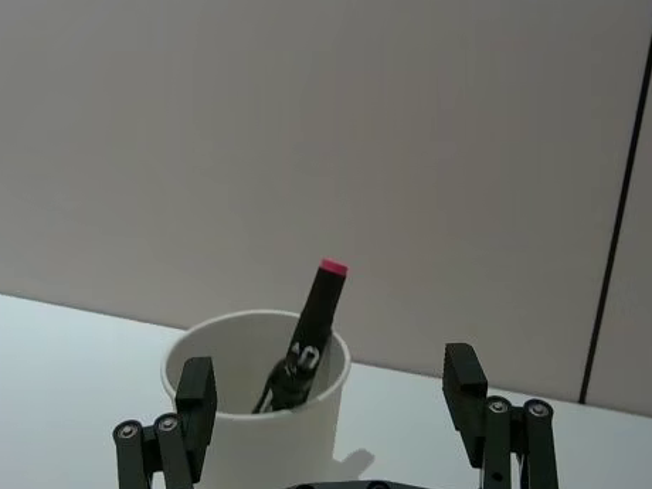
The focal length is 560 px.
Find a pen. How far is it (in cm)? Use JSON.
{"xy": [288, 383], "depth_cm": 27.0}
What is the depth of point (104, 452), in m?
0.361
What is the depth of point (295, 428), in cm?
23.5
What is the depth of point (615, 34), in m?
0.319
